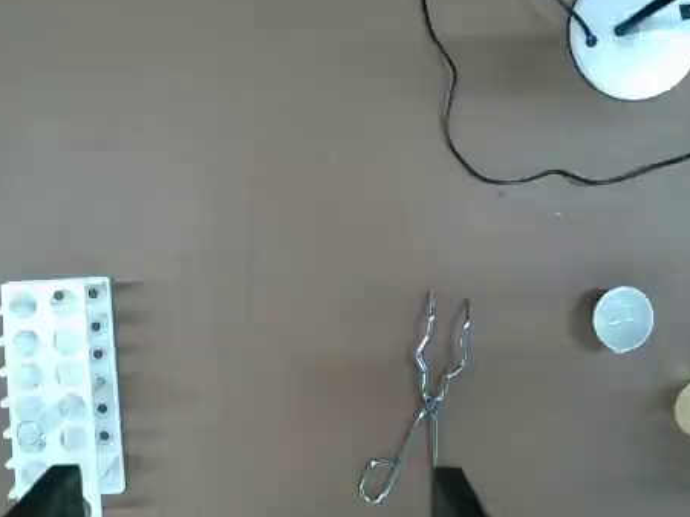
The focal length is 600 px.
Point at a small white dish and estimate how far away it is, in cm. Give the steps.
Location: (621, 312)
Endpoints: (609, 290), (637, 346)
Span in pixels = √((637 − 609)² + (346 − 290)²) = 63 px
Actual span ≈ 6.7 cm
Distance = focal length × actual span / span in pixels = 600 × 6.7 / 63 = 63.8 cm
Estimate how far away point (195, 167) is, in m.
0.594
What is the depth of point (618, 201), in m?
0.626
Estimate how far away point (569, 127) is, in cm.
61.9
